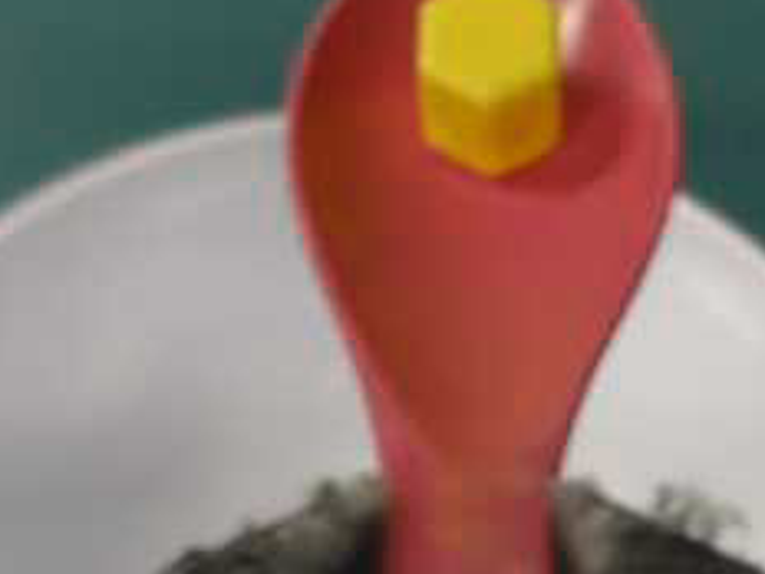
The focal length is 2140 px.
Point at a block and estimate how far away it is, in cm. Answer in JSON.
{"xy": [489, 70], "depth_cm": 17.0}
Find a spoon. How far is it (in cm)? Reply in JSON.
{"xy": [486, 285], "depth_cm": 16.8}
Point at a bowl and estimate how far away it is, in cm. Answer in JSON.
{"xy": [57, 450], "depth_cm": 30.9}
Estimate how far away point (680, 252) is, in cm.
30.1
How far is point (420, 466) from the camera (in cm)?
15.2
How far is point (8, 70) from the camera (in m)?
0.385
